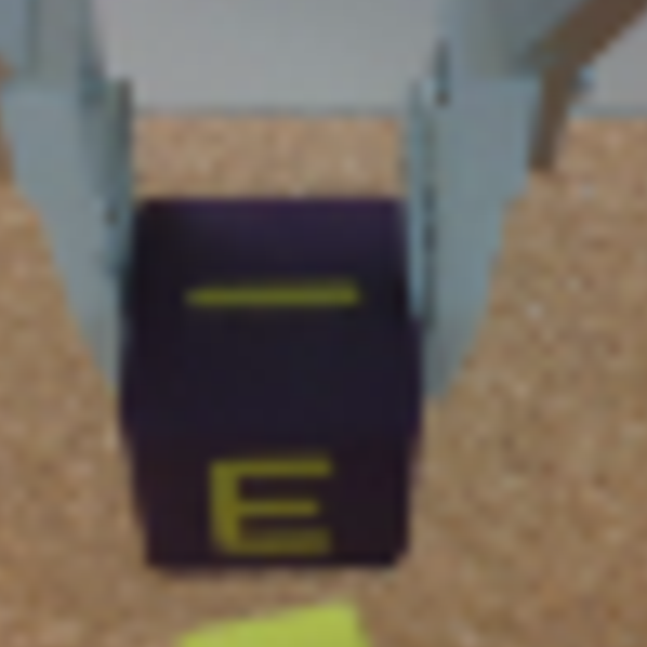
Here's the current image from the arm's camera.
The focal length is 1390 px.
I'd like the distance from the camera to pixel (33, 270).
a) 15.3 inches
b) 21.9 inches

a

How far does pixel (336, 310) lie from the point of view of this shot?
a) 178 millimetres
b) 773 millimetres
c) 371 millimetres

a

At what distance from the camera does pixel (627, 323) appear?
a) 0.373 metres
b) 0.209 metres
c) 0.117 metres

a

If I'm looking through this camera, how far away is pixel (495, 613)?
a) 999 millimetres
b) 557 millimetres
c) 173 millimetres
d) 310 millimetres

d

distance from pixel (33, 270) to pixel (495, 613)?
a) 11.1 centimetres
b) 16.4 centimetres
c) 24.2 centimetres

b

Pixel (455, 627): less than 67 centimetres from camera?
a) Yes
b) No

a

